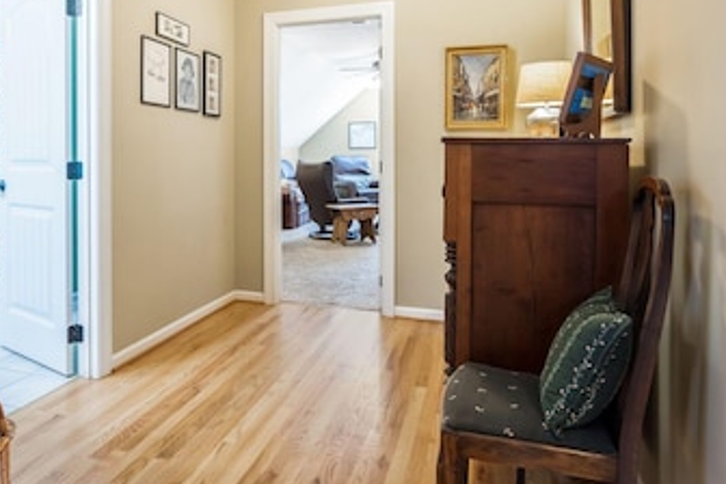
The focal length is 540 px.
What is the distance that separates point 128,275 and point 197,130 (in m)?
1.15

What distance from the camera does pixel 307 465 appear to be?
84.0 inches

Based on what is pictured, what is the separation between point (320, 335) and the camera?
11.6ft

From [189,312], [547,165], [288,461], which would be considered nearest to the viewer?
[547,165]

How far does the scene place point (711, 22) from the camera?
1.34m

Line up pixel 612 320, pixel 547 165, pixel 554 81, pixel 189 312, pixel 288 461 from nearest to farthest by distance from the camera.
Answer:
pixel 612 320
pixel 547 165
pixel 288 461
pixel 554 81
pixel 189 312

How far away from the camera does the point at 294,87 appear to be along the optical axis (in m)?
7.05

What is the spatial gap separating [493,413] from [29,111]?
262 centimetres

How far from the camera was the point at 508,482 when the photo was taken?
2144mm

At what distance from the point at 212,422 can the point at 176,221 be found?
4.64 feet

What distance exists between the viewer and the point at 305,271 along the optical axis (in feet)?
17.5

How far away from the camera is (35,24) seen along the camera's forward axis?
2.50 metres

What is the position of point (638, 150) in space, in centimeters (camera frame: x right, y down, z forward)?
(91, -34, 203)

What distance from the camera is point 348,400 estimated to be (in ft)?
8.79

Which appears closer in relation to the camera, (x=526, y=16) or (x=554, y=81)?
(x=554, y=81)

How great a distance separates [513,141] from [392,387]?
4.99 ft

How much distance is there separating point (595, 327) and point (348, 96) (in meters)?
7.98

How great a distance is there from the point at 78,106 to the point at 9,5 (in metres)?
0.84

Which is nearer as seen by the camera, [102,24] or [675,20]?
[675,20]

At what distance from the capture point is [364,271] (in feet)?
17.7

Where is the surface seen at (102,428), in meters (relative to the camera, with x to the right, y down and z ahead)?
(-1.10, 0.76, 2.23)

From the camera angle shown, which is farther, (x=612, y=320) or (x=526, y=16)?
(x=526, y=16)

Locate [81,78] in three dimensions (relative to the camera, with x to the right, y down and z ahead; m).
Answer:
(-1.44, -0.83, 2.46)
